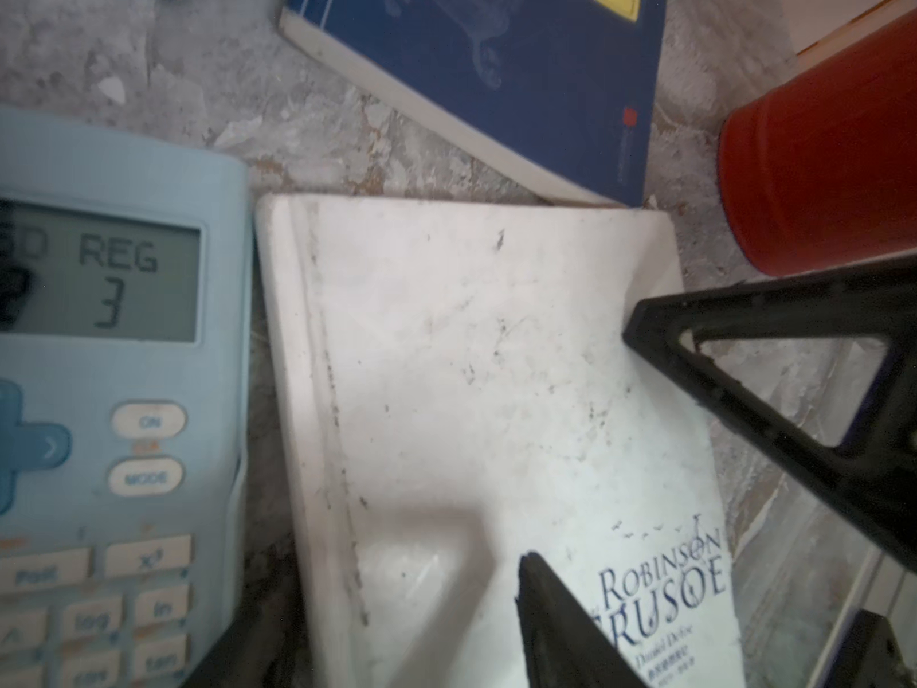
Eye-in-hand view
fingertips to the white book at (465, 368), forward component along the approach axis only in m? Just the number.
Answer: 0.028
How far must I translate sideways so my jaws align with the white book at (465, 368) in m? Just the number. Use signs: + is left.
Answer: -0.016
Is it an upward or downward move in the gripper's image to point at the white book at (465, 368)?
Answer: up
